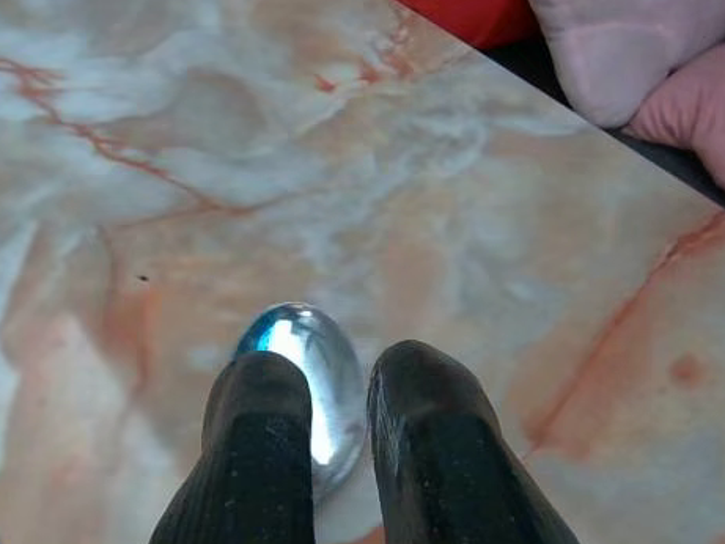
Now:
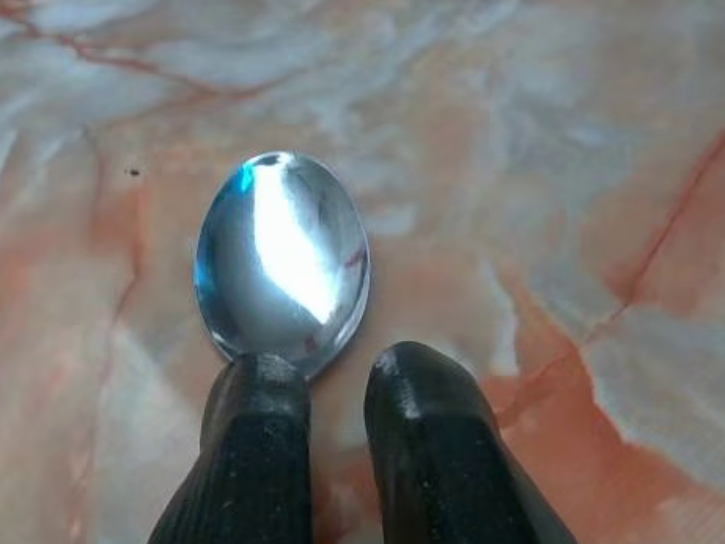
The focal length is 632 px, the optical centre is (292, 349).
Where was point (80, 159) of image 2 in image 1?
[96, 258]
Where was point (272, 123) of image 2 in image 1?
[265, 244]
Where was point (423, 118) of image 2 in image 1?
[392, 256]
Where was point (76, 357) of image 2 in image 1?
[88, 450]
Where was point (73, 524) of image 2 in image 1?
out of view
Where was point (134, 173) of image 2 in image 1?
[143, 279]
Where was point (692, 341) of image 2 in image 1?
[581, 484]
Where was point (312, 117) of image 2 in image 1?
[299, 242]
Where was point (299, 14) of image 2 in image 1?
[294, 137]
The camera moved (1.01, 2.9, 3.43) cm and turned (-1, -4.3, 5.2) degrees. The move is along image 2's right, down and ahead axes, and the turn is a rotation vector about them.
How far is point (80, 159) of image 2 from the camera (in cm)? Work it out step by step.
Match in image 1: (96, 258)
Lens distortion: small
With the camera's turn undone = (96, 258) rotated by (1, 4.3, -5.2) degrees = (139, 264)
Shift in y = 264 - 159 = 105 px
Pixels from centre = 264 - 349 = -85 px
Depth = (focal length · move down - pixels from centre · move ahead) / shift = (632 · 2.9 - (-85) · 3.43) / 105 = (1832.8 - (-291.55)) / 105 = 2124.35 / 105 = 20.2 cm
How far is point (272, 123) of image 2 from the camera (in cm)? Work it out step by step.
Match in image 1: (265, 244)
Lens distortion: small
With the camera's turn undone = (265, 244) rotated by (1, 4.3, -5.2) degrees = (302, 233)
Shift in y = 233 - 123 = 110 px
Pixels from centre = 233 - 349 = -116 px
Depth = (focal length · move down - pixels from centre · move ahead) / shift = (632 · 2.9 - (-116) · 3.43) / 110 = (1832.8 - (-397.88)) / 110 = 2230.68 / 110 = 20.3 cm
